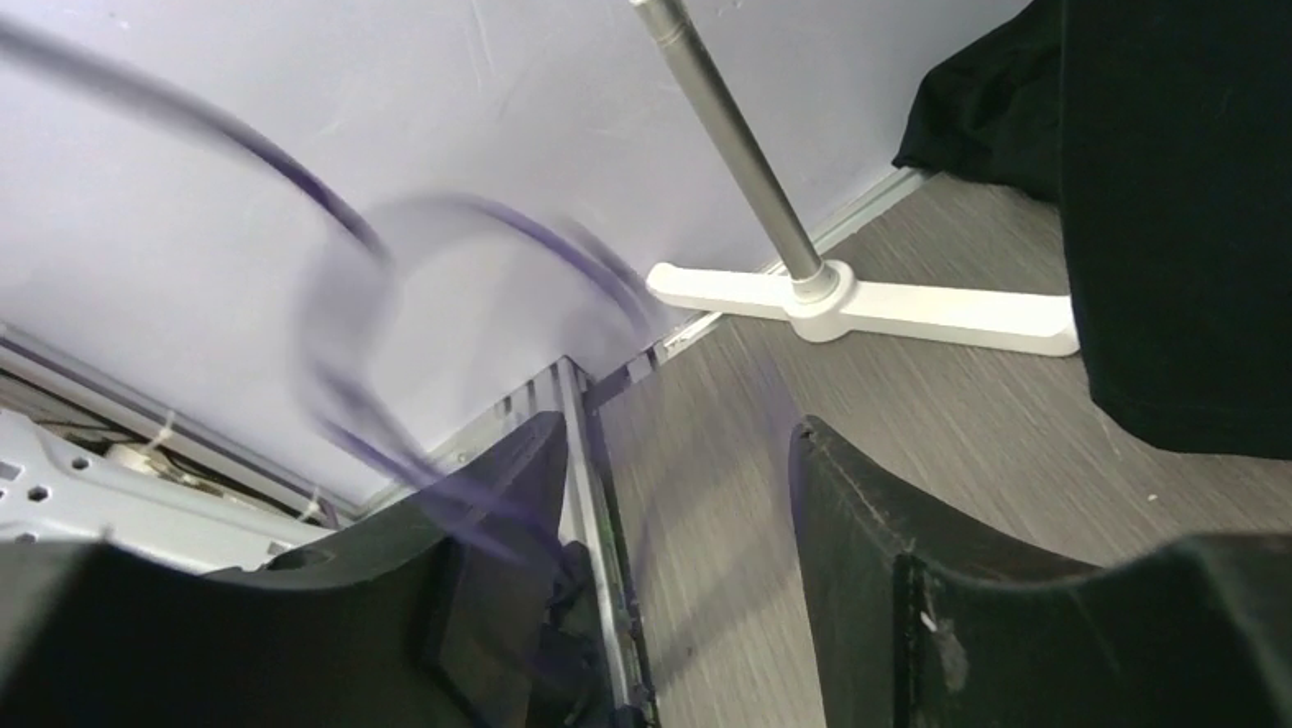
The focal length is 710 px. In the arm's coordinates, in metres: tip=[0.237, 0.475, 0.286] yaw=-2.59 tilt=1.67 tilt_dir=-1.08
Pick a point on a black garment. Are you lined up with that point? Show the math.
Black garment: pixel (1217, 186)
Where the gripper would land, going straight down: below the picture
Offset right in the picture ~ 0.127 m
Offset up in the picture ~ 0.054 m
Picture right, in the arm's axes = (cos(yaw), sin(yaw)) = (cos(-2.59), sin(-2.59)) = (-0.852, -0.524)
Picture up, in the arm's axes = (-sin(yaw), cos(yaw)) = (0.524, -0.852)
Move = offset right * picture right + offset up * picture up = 0.127 * (-0.852, -0.524) + 0.054 * (0.524, -0.852) = (-0.080, -0.113) m
Target = tip + move = (0.237, 0.475) + (-0.080, -0.113) = (0.157, 0.362) m
Length of the move = sqrt((-0.080)**2 + (-0.113)**2) = 0.138 m
Lined up (within 0.02 m)? 0.138 >= 0.02, so no
